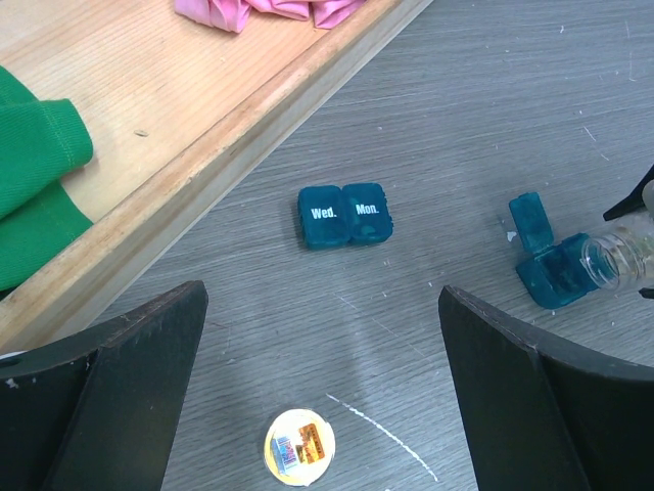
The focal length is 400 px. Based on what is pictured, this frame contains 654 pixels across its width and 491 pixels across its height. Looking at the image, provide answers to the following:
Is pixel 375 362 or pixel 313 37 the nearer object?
pixel 375 362

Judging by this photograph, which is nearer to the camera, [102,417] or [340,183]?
[102,417]

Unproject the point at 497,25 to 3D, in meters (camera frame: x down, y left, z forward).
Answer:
(-0.225, -0.172, 0.401)

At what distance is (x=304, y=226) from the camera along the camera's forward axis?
25.1 centimetres

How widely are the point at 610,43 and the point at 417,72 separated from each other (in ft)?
0.815

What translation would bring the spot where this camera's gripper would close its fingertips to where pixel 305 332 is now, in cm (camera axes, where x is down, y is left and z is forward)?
(3.5, 1.1, 9.6)

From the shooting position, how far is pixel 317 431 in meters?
0.213

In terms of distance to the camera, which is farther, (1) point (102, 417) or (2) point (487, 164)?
(2) point (487, 164)

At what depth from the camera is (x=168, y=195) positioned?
0.206m

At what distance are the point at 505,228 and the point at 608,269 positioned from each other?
3.13 inches

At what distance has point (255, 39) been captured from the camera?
32.1cm

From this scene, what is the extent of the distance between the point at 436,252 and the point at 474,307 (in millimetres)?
172

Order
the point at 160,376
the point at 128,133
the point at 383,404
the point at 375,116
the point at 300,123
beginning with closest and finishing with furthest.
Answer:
the point at 160,376 → the point at 383,404 → the point at 128,133 → the point at 300,123 → the point at 375,116

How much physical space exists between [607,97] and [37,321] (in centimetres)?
49.5

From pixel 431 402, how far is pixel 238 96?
0.821 ft

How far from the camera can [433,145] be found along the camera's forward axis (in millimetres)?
323

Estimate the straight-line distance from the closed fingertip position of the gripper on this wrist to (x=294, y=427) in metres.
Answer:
0.100

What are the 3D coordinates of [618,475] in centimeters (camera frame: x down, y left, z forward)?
(3.6, -4.7, 6.3)

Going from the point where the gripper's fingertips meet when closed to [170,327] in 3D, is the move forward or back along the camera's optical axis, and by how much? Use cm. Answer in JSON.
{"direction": "back", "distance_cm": 3.4}

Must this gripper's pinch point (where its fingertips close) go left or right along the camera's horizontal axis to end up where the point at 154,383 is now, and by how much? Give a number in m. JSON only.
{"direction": "left", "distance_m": 0.043}

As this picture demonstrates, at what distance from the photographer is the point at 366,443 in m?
0.228

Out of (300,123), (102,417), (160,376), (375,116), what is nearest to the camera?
(102,417)

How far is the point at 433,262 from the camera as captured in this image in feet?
0.926

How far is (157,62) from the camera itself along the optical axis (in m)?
0.293

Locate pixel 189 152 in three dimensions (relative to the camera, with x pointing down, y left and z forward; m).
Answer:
(-0.052, 0.075, 0.218)

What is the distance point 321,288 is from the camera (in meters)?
0.258

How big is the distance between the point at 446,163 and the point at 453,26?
165 mm
